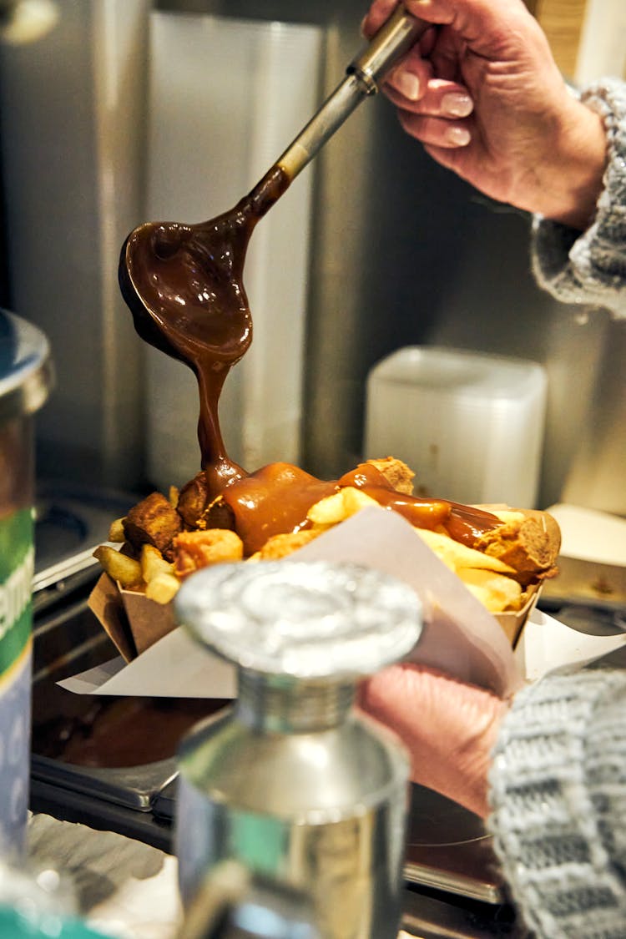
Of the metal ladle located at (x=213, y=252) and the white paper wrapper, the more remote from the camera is the metal ladle.
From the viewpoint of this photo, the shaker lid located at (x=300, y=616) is 0.44 m away.
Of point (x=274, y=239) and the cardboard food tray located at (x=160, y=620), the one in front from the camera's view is the cardboard food tray located at (x=160, y=620).
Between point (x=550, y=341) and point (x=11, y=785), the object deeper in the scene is point (x=550, y=341).
